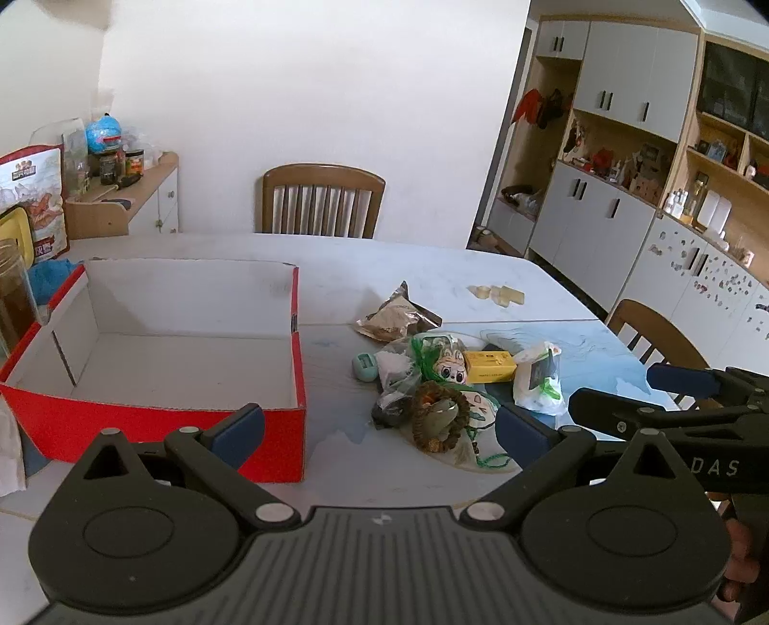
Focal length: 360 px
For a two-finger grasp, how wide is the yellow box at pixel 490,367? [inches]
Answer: That'd be about 1.7 in.
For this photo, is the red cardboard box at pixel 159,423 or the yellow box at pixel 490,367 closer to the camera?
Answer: The red cardboard box is in front.
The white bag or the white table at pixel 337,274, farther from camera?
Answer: The white table is the farther one.
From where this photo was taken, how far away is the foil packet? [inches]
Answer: About 18.8 in.
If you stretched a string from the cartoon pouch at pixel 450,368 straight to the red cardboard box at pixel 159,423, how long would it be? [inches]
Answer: Looks like 12.8 in.
